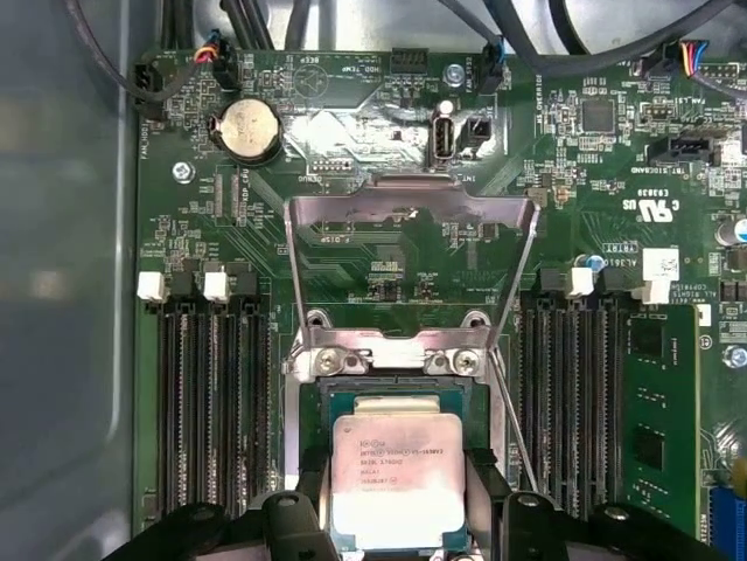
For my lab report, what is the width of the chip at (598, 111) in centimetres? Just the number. 1.1
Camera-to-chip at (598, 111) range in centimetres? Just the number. 16.4
